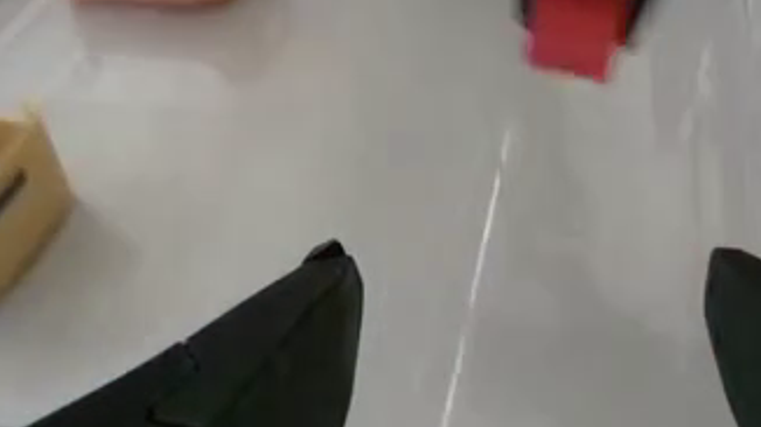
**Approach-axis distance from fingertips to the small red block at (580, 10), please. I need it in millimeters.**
140 millimeters from the fingertips.

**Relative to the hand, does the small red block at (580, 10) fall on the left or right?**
For the small red block at (580, 10), it's right.

